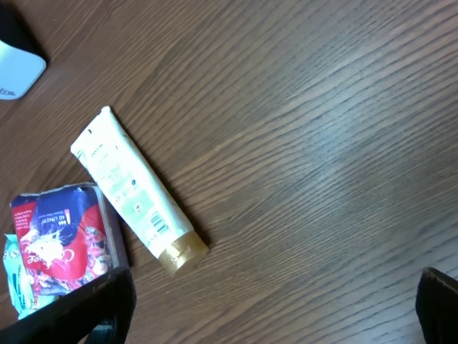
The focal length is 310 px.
hand lateral shift for the tube at (103, 148) (inches) ... left by 8
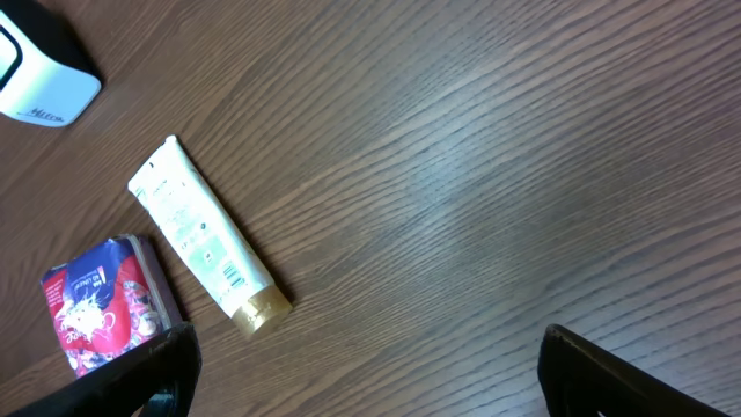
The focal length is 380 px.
hand lateral shift for the tube at (168, 185) (inches) ... left by 8
